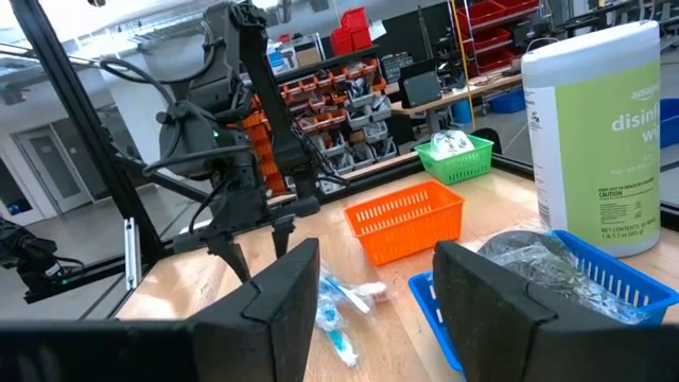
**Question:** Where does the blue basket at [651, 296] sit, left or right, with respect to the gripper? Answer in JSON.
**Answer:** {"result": "right"}

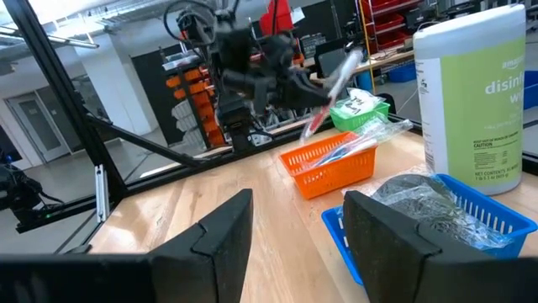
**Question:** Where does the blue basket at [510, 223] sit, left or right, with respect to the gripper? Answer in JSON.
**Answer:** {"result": "right"}

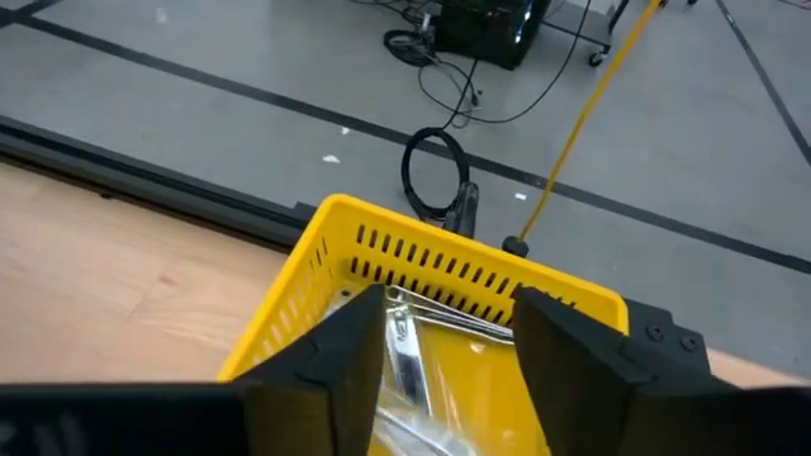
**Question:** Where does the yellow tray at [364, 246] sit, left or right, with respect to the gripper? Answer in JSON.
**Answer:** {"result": "left"}

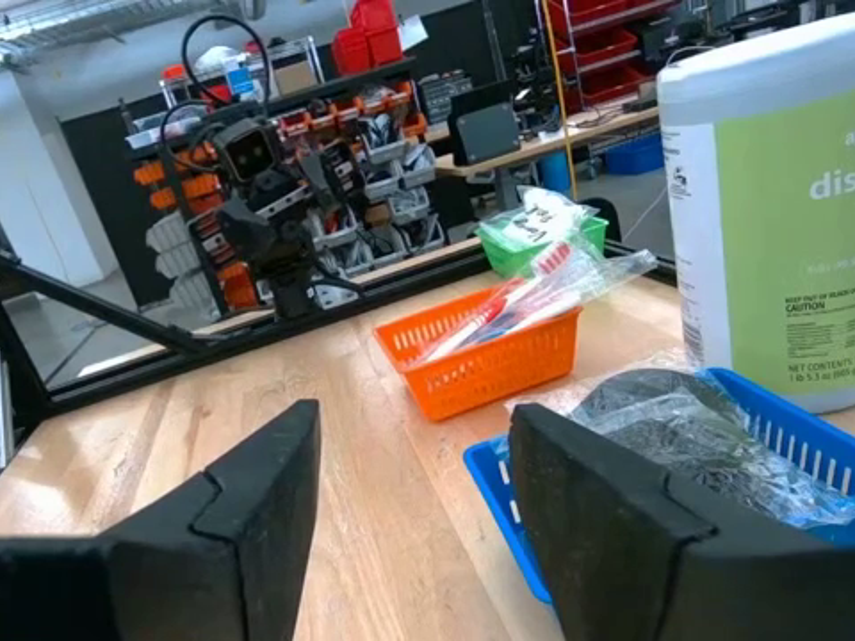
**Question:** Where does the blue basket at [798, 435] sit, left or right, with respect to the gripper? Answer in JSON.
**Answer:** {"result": "right"}

